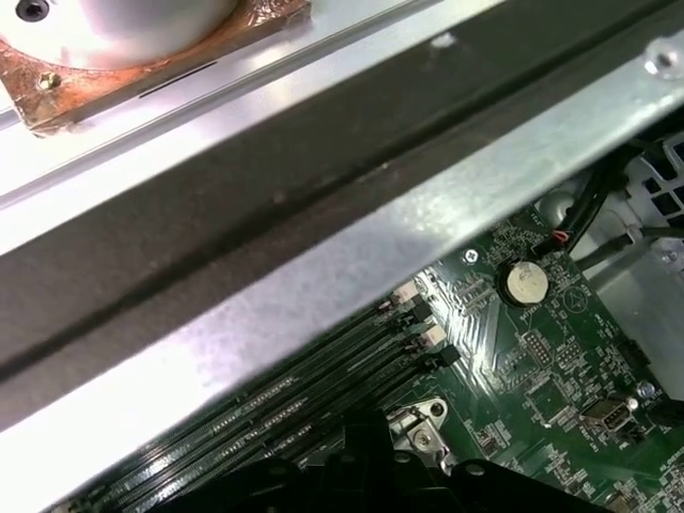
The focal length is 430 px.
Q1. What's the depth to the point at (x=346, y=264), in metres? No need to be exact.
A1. Close to 0.04 m.

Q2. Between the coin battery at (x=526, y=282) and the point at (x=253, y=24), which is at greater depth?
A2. The point at (x=253, y=24) is more distant.

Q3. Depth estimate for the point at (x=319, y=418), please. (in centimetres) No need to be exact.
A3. It's 17 cm away.

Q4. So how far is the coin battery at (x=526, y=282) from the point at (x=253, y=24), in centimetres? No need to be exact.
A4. Just about 19 cm.

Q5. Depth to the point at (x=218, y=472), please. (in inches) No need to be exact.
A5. Its depth is about 7 in.

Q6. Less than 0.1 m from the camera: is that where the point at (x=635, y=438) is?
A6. No.

